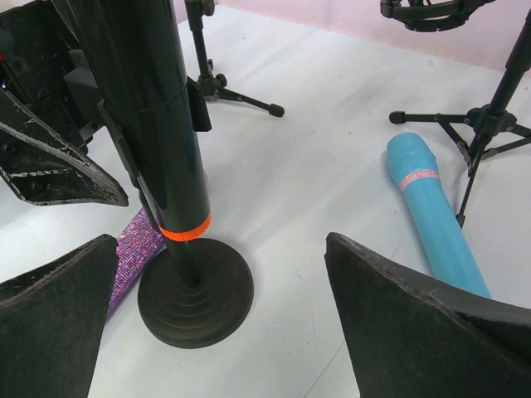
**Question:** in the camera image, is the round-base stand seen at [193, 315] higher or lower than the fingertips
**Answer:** In the camera image, the round-base stand seen at [193, 315] appears lower than the fingertips.

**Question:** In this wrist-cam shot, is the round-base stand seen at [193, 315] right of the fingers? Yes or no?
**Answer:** no

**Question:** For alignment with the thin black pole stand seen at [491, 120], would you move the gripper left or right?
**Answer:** Looks like right.

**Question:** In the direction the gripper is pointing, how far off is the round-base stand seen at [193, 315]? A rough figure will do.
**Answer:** Roughly 4 cm.

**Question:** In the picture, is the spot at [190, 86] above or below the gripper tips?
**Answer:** In the picture, the spot at [190, 86] is above the gripper tips.

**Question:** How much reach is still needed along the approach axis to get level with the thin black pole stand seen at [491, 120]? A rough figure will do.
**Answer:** Something like 20 cm.

